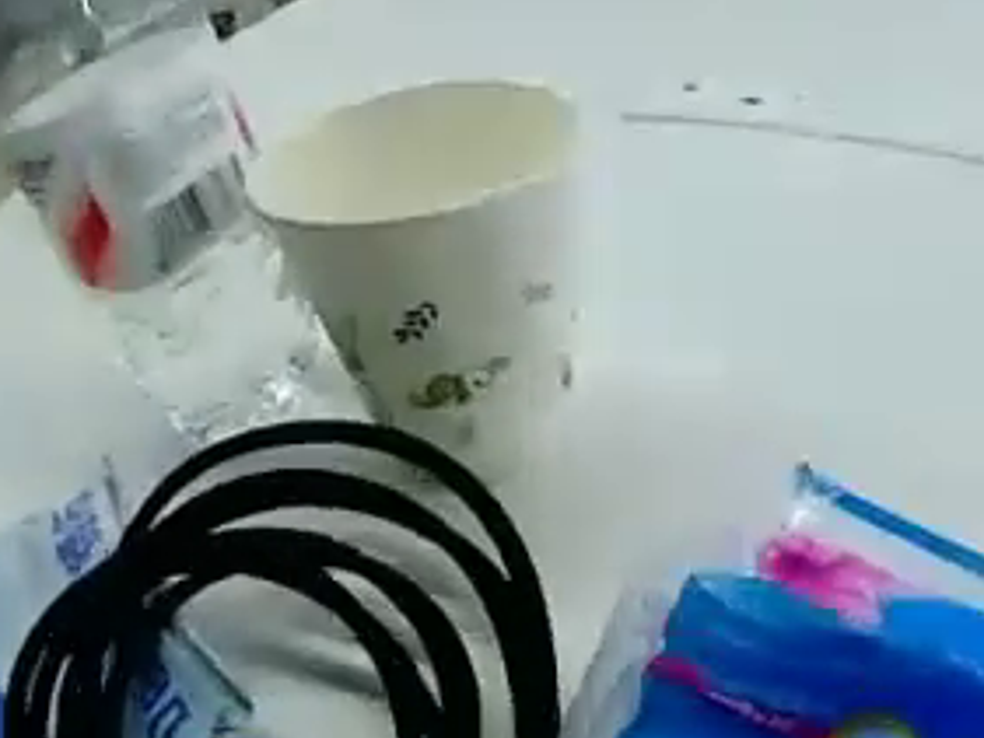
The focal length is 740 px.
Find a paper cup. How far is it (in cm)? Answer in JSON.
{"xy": [400, 285], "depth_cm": 13.5}
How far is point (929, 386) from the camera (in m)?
0.177
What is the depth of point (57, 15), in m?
0.114
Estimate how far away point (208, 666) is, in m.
0.136
